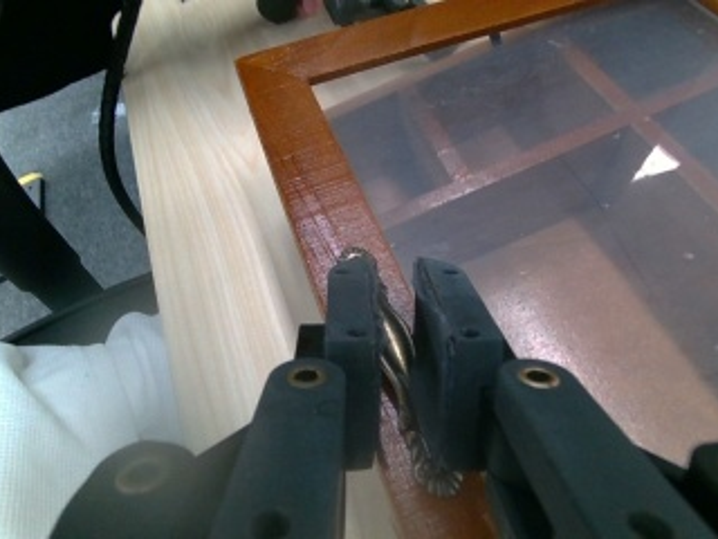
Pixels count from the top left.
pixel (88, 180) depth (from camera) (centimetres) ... 137.0
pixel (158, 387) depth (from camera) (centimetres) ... 30.7
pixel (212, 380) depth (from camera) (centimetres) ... 22.1
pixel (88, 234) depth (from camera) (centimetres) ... 126.9
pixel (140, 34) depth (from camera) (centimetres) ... 37.8
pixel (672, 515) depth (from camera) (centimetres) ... 4.9
